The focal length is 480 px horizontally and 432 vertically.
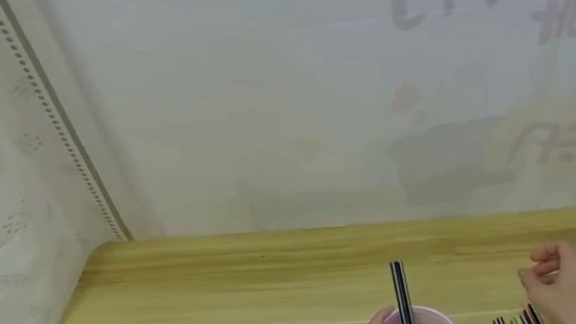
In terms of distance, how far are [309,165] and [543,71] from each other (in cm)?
32.0

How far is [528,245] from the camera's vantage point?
0.67 m

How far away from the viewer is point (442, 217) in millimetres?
733

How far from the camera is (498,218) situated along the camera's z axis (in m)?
0.72

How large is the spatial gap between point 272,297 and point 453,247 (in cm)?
27.3

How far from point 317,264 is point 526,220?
0.33 metres

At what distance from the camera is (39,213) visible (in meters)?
0.64

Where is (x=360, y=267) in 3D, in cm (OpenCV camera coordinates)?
(10.6, 16.9, 68.4)

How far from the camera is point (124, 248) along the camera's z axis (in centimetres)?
79.8

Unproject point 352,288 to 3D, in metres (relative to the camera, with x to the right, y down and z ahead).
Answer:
(0.092, 0.199, 0.673)

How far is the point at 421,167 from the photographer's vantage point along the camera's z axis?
2.147 ft

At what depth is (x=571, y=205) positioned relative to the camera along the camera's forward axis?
72.0 cm

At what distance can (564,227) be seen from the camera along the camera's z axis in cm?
69.0

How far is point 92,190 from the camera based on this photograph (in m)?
0.73

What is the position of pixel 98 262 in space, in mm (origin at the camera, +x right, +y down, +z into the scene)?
(-290, 174, 783)

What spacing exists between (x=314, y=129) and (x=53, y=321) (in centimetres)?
46.3

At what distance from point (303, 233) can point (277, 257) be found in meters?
0.06
